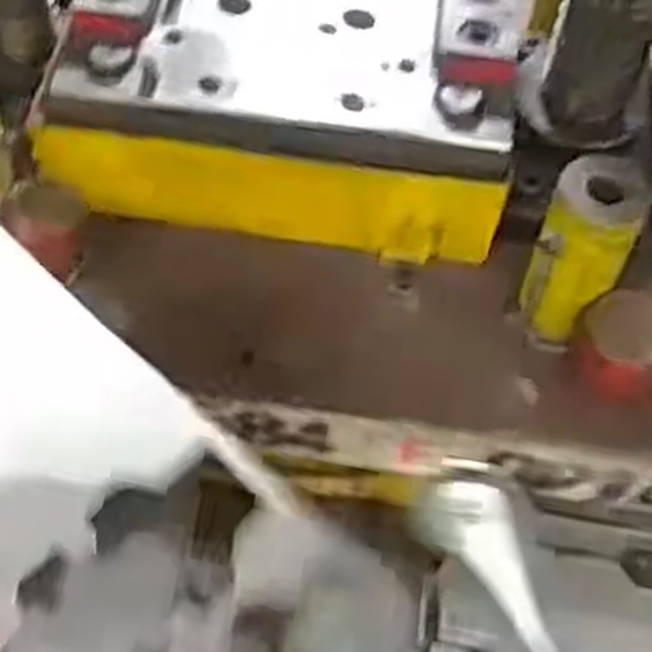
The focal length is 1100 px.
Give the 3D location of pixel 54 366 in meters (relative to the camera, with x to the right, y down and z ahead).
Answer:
(-0.089, 0.013, 0.357)

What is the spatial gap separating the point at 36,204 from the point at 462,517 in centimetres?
29.8

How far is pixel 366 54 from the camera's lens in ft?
1.752

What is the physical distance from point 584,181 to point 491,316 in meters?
0.096

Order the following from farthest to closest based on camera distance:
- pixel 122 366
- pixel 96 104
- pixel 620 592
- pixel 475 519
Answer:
pixel 620 592 > pixel 96 104 > pixel 122 366 > pixel 475 519

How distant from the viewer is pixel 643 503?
557mm

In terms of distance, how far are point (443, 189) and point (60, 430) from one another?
25.6 centimetres

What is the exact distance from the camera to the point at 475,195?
54.7cm

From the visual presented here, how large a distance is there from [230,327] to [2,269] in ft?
0.740

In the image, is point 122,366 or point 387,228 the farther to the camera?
point 387,228

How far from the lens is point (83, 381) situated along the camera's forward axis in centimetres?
36.3

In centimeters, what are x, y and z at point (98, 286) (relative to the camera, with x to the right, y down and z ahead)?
(-11.5, -2.0, 55.0)

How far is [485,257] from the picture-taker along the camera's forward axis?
1.852 ft

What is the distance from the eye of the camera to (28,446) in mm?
361

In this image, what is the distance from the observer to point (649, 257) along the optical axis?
58.6 centimetres

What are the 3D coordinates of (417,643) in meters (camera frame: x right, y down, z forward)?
(0.046, 0.161, 0.585)

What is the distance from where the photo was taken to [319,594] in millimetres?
590

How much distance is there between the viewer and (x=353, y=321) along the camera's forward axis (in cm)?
56.1

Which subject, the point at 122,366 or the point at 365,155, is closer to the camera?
the point at 122,366

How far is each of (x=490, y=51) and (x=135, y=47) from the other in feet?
0.573

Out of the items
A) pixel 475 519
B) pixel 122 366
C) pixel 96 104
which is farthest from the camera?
pixel 96 104

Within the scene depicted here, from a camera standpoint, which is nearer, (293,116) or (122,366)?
(122,366)

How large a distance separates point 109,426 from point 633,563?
333 mm
